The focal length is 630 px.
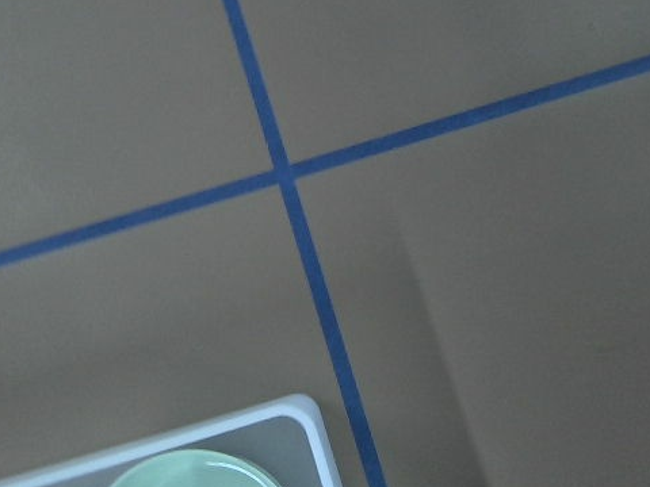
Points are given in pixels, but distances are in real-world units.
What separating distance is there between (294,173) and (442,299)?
115mm

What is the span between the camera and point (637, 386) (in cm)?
35.6

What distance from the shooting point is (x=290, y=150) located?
0.382 m

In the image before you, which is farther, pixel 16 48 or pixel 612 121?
pixel 16 48

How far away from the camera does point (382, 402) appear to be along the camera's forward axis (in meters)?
0.364

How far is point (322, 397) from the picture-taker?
0.366m

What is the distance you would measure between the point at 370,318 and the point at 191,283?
0.356 feet

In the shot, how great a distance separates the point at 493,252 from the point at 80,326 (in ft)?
0.819

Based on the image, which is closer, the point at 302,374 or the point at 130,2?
the point at 302,374

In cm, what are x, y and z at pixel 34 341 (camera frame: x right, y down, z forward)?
(-17.6, 5.9, 38.1)

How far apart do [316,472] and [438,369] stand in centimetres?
9.0

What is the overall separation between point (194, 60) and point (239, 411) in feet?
0.709

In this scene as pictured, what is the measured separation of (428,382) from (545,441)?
71 millimetres

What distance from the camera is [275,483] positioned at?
359 millimetres

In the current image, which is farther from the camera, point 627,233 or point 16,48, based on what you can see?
point 16,48

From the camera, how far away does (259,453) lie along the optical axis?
36.5 centimetres

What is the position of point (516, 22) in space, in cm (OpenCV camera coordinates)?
(11.6, -13.5, 38.0)

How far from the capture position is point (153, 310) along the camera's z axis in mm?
378

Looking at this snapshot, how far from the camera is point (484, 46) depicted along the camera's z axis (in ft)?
1.247

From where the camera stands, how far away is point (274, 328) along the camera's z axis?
372 millimetres

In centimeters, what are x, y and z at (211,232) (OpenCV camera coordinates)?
(-6.8, -0.7, 38.0)
